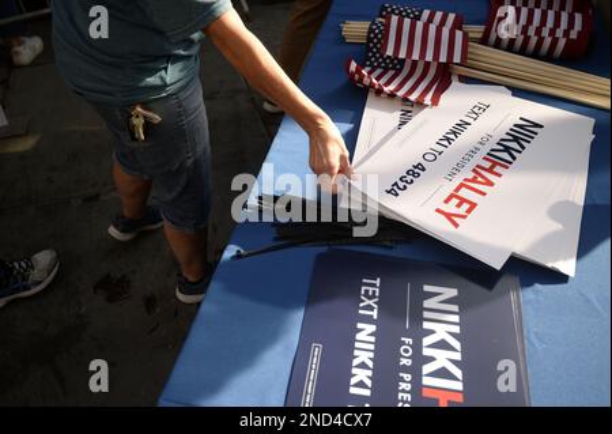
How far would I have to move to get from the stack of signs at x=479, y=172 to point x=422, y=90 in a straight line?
0.30 m
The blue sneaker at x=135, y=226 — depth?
2.60 m
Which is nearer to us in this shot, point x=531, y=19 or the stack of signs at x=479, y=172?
the stack of signs at x=479, y=172
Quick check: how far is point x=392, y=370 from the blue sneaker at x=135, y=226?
1.54 m
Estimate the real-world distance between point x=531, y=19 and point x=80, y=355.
1.68 m
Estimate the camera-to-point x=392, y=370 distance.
1.30 m
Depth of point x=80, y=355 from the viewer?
2.30 m
